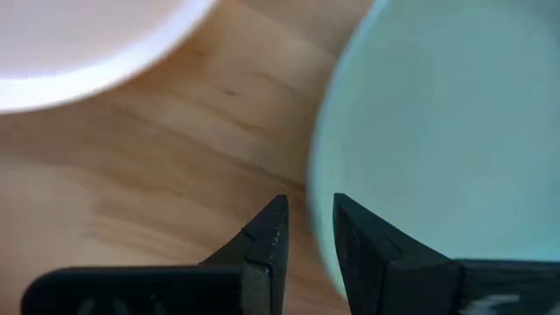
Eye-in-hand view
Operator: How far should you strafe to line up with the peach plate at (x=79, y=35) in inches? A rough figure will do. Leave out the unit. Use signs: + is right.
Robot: -3
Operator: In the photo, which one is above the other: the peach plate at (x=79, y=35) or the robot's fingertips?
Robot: the peach plate at (x=79, y=35)
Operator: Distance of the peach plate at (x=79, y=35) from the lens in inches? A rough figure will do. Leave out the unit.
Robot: 4
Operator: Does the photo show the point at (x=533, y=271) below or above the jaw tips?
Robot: below
